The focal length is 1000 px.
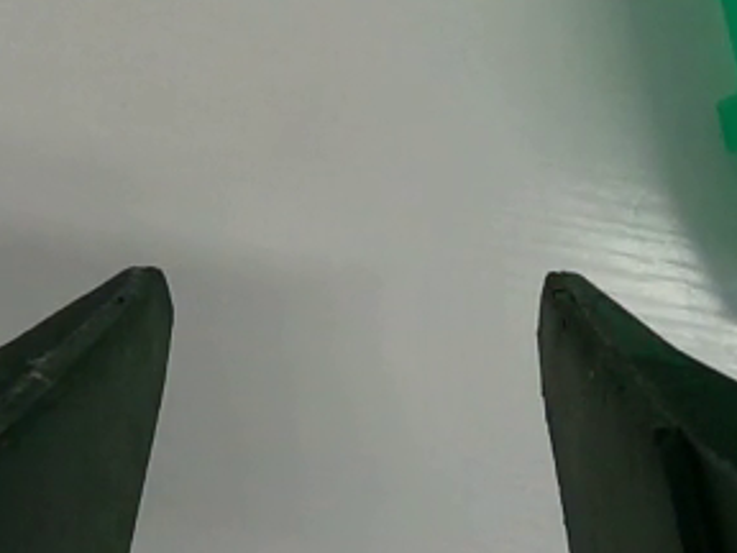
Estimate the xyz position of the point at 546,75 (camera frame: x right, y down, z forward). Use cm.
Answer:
(5.0, -5.6, 27.5)

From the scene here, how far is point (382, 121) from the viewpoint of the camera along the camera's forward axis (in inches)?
10.88

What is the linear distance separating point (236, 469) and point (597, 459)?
0.179 metres

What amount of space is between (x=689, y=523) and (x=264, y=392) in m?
0.206

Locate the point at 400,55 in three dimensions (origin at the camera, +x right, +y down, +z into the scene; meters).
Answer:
(0.009, -0.062, 0.276)

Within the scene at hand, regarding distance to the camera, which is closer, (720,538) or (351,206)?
(720,538)

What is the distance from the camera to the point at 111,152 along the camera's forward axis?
11.01 inches

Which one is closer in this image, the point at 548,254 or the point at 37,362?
the point at 37,362

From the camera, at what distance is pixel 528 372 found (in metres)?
0.274

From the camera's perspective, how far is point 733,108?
261mm

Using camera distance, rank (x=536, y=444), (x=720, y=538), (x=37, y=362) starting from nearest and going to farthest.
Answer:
(x=720, y=538) → (x=37, y=362) → (x=536, y=444)

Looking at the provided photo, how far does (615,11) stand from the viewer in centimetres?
27.4

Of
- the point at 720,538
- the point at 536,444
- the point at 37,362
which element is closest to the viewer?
the point at 720,538

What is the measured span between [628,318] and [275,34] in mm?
183

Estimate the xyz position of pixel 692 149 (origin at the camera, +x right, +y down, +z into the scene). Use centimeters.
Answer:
(9.0, -3.5, 27.3)

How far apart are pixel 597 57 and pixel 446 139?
0.048m

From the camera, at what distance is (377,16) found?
0.277 meters

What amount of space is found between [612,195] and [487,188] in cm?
3.5

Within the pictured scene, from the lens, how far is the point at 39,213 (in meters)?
0.280

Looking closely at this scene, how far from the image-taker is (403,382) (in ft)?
0.905

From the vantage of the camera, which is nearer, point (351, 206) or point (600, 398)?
point (600, 398)

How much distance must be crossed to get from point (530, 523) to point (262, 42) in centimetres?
15.1

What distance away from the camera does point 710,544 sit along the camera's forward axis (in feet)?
0.243
